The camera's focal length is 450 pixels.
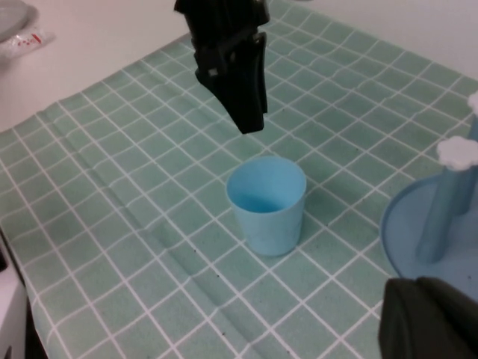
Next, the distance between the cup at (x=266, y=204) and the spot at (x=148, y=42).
Straight-line distance, the cup at (x=266, y=204) to the spot at (x=148, y=42): 48.1 centimeters.
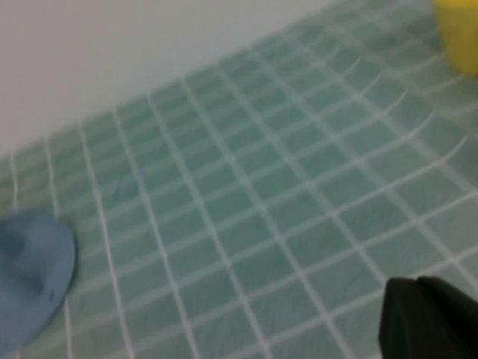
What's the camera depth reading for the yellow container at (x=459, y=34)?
The range from the camera to the yellow container at (x=459, y=34) is 41.1 centimeters.
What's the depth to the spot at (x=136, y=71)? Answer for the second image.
The z-distance from the camera to the spot at (x=136, y=71) is 56.0 centimeters.
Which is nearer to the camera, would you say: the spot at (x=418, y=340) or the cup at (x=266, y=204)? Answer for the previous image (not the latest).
Of the spot at (x=418, y=340) and the cup at (x=266, y=204), the one in front from the camera's view is the spot at (x=418, y=340).
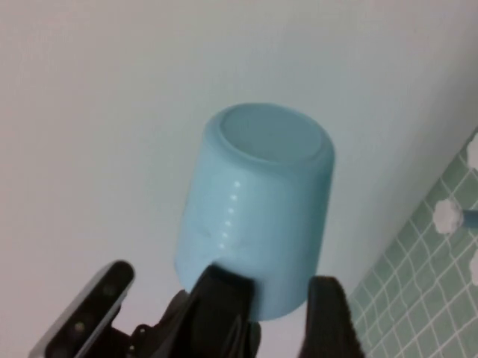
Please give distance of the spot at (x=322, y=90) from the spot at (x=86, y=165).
The straight-line distance between the spot at (x=322, y=90) and the spot at (x=86, y=165) is 29.9 centimeters.
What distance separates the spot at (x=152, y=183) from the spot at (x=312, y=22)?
distance from the spot at (x=152, y=183) to the spot at (x=312, y=22) is roughly 28.0 centimeters
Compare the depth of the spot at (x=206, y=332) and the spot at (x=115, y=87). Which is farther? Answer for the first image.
Depth comparison of the spot at (x=206, y=332) and the spot at (x=115, y=87): the farther is the spot at (x=115, y=87).
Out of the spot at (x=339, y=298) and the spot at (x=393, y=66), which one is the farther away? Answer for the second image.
Of the spot at (x=339, y=298) and the spot at (x=393, y=66), the one sitting further away is the spot at (x=393, y=66).
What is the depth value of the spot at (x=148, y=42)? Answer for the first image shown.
The camera sees the spot at (x=148, y=42) at a depth of 82.1 centimeters.
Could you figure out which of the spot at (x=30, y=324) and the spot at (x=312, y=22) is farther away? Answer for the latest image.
Comparing how far the spot at (x=30, y=324) and the spot at (x=312, y=22) are from the camera, the farther is the spot at (x=30, y=324).
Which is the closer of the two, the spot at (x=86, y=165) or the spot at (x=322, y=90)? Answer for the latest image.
The nearer to the camera, of the spot at (x=86, y=165) and the spot at (x=322, y=90), is the spot at (x=322, y=90).
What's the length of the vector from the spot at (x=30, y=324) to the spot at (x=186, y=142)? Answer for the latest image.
Measured point to point, the spot at (x=30, y=324) and the spot at (x=186, y=142) are 46.6 centimeters apart.
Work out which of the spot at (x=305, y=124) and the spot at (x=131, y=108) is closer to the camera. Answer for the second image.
Of the two, the spot at (x=305, y=124) and the spot at (x=131, y=108), the one nearest the camera is the spot at (x=305, y=124).
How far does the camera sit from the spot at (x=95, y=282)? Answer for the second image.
From the lens, the spot at (x=95, y=282) is about 40.7 centimeters away.
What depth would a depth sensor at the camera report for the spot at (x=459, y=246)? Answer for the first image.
The range from the camera to the spot at (x=459, y=246) is 45.3 centimeters.
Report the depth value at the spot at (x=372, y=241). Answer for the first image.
As far as I can tell, the spot at (x=372, y=241) is 47.1 centimeters from the camera.
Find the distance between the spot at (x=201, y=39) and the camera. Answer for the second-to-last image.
The camera is separated from the spot at (x=201, y=39) by 55.4 centimeters.
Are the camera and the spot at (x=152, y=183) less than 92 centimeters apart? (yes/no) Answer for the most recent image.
yes
